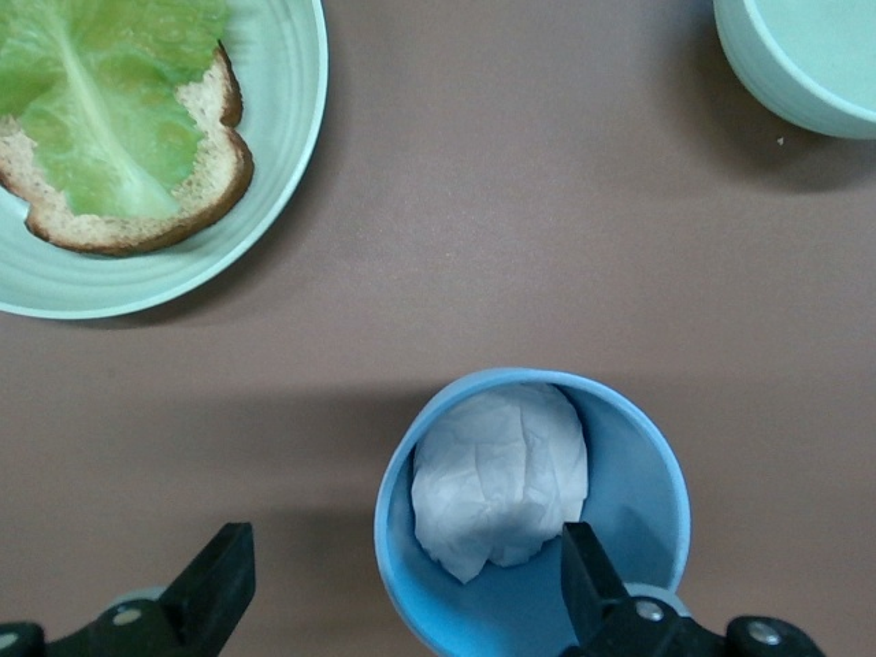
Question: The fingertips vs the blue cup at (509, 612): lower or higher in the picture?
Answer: Higher

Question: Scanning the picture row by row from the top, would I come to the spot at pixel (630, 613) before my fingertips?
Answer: No

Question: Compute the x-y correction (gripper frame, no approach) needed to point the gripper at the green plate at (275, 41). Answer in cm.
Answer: Left by 6.0cm; up by 18.0cm

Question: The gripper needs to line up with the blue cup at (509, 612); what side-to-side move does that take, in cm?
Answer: Right by 3.2cm

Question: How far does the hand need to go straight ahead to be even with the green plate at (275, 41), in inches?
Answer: 2.9in

